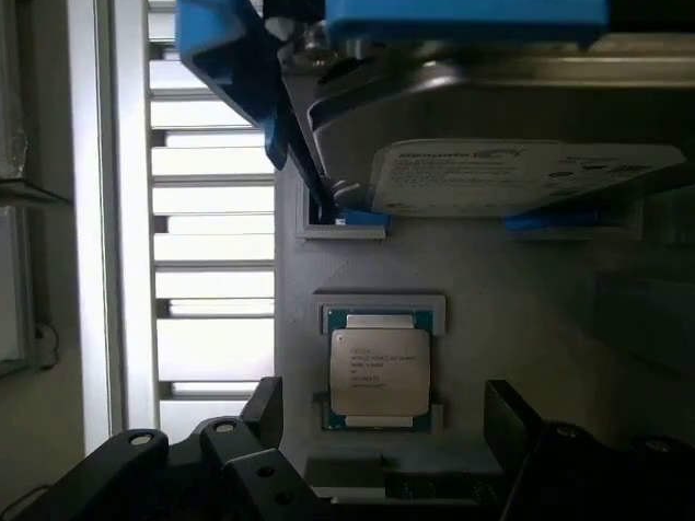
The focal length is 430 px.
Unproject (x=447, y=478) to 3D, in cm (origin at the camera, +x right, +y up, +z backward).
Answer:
(4.5, -10.0, -19.4)

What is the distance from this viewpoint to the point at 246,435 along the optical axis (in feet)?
0.322

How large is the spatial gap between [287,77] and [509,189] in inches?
3.25

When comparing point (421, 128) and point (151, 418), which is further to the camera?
point (151, 418)

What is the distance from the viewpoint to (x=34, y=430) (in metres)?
1.053

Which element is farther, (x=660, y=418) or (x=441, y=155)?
(x=660, y=418)

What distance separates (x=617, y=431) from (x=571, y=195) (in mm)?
130

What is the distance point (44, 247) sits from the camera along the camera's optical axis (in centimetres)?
103.2

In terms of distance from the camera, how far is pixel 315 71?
0.173ft

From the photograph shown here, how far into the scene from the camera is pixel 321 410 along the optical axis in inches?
7.37

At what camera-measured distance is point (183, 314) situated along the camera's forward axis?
208 millimetres

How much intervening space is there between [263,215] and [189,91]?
6.7cm

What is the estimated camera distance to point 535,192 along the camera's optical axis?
122 millimetres

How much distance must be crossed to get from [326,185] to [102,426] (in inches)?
6.73

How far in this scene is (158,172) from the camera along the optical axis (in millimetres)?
203

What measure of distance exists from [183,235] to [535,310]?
0.167 metres

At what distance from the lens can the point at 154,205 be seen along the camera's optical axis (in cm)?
20.4

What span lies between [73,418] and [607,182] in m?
1.266

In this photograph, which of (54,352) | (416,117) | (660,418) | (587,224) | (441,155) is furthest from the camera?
(54,352)

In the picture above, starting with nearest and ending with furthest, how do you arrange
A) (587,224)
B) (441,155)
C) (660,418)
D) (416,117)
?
(416,117), (441,155), (587,224), (660,418)

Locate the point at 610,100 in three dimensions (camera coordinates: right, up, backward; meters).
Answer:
(0.033, 0.020, -0.054)

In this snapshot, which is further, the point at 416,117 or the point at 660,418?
the point at 660,418

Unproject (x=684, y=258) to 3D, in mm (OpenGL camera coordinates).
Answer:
(150, 1, -190)
